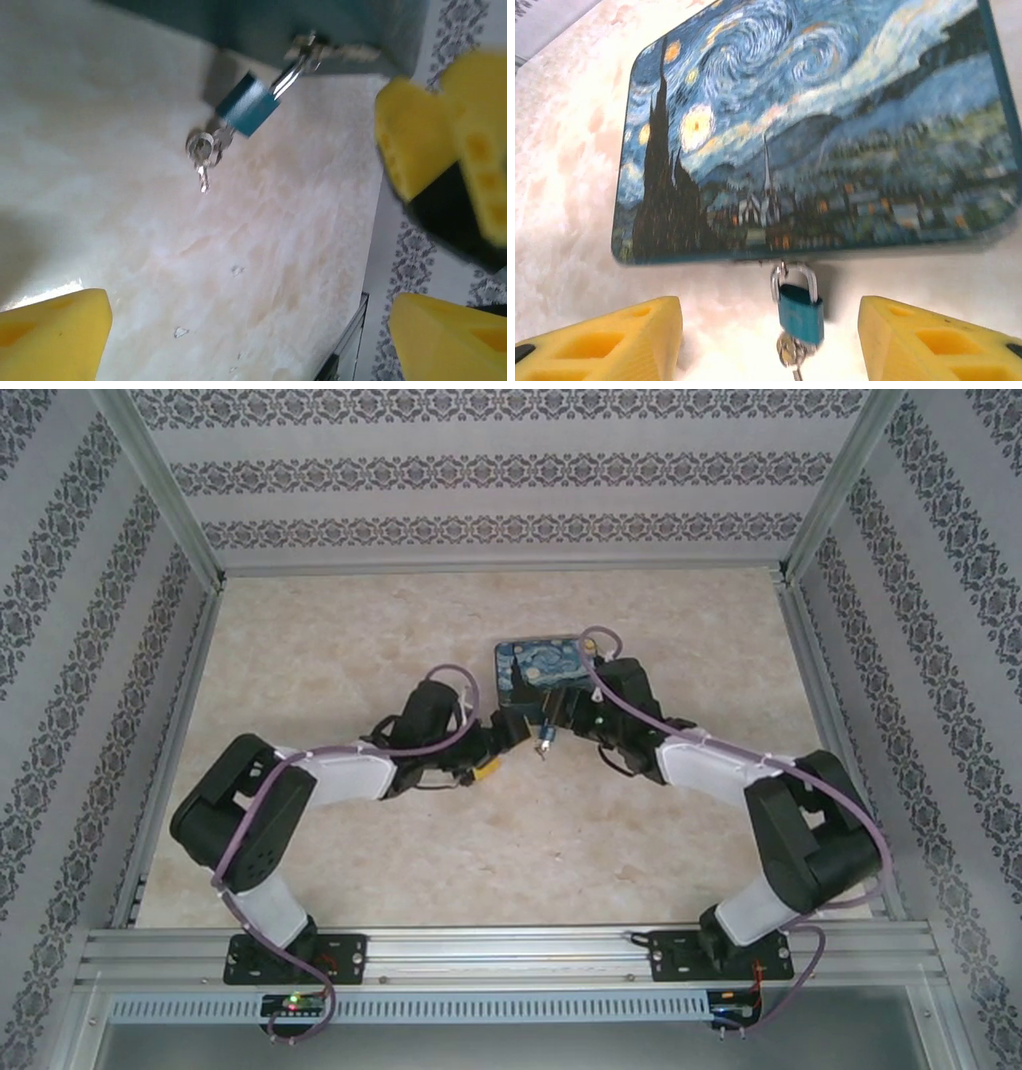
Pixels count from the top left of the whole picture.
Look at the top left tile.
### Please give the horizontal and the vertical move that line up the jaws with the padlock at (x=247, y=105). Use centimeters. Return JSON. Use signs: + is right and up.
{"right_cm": -0.2, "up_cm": 4.6}

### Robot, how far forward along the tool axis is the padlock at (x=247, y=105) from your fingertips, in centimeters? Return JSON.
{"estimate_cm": 7.6}

